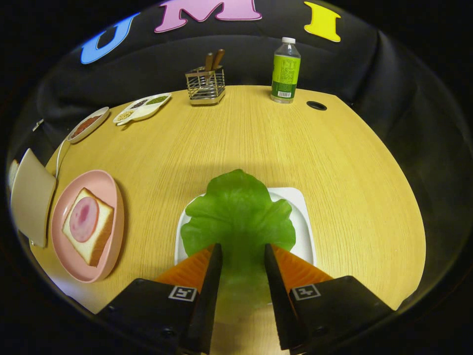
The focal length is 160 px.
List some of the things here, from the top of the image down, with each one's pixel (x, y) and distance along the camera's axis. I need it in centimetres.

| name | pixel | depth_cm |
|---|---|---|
| metal wire basket | [204, 87] | 31.1 |
| white divided dish | [145, 111] | 33.5 |
| white plate | [304, 248] | 14.1 |

